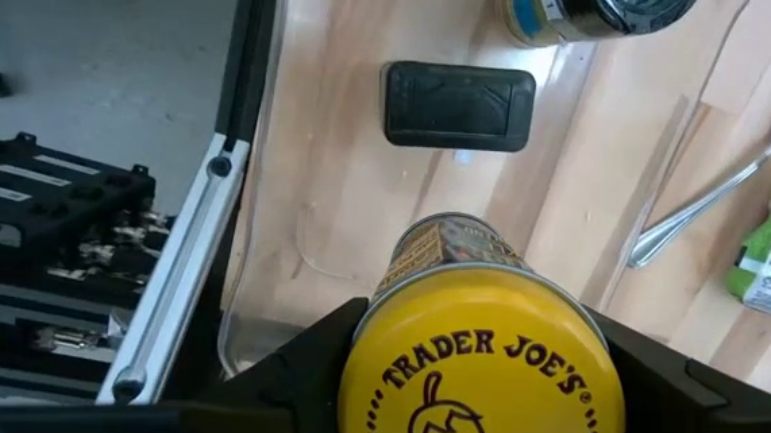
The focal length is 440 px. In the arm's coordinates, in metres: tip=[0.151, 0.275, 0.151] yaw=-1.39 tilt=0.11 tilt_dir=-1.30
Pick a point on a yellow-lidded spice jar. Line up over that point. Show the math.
Yellow-lidded spice jar: at (481, 354)
Going straight down, the gripper lands at: (468, 319)
Offset right in the picture ≈ -0.006 m, ignoring height (the point only appears right of the landing spot because of the viewpoint)
Offset up in the picture ≈ 0.016 m, ignoring height (the point only appears below the landing spot because of the viewpoint)
Picture right, in the arm's axes = (cos(yaw), sin(yaw)) = (cos(-1.39), sin(-1.39)) = (0.180, -0.984)
Picture up, in the arm's axes = (-sin(yaw), cos(yaw)) = (0.984, 0.180)
Move = offset right × picture right + offset up × picture up = -0.006 × (0.180, -0.984) + 0.016 × (0.984, 0.180) = (0.015, 0.009) m
New position = tip + move = (0.151, 0.275) + (0.015, 0.009) = (0.166, 0.284) m
Distance to move = √(0.015² + 0.009²) = 0.017 m
Lined up to begin with (within 0.02 m)? 0.017 < 0.02, so yes
